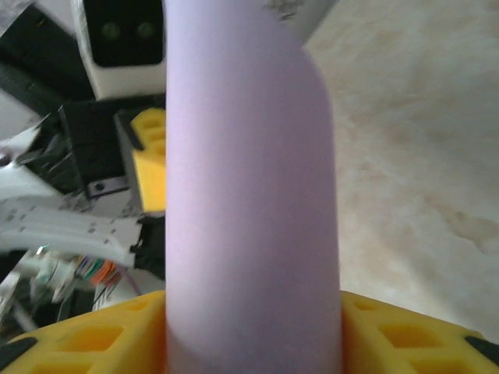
(1) pointing at the thin lilac paper sheet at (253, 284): required horizontal and vertical move
(Unit: millimetres)
Solution: right 0; up 25
